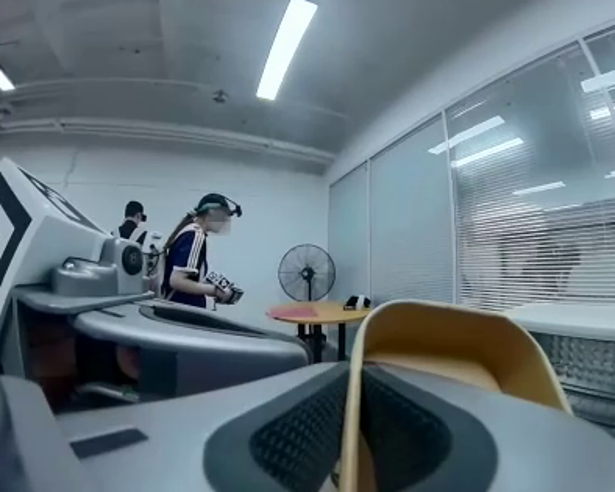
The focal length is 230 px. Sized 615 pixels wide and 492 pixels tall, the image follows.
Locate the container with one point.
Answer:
(462, 345)

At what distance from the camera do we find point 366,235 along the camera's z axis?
8.324ft

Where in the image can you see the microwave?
(609, 356)

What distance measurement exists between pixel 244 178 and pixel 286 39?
2.132 metres

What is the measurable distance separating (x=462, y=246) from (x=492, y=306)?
45.1cm

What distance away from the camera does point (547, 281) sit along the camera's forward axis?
2.618ft

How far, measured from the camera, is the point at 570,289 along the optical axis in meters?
0.676

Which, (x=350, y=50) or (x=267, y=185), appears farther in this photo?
(x=267, y=185)

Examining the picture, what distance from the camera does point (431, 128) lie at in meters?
1.630

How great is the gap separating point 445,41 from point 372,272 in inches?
91.21

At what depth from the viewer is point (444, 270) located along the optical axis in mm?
1484

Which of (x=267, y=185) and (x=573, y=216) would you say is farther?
(x=267, y=185)

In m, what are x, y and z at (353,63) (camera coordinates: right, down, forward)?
(0.439, -2.123, 2.299)

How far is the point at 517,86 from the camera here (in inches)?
35.48

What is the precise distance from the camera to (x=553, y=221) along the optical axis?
2.552 feet

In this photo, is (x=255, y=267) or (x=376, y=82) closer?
(x=376, y=82)

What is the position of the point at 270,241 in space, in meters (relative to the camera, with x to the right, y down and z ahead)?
(-0.528, -0.068, 3.430)

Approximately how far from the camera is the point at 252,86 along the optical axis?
9.541 feet

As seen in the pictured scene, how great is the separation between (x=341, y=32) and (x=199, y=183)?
260.0 cm
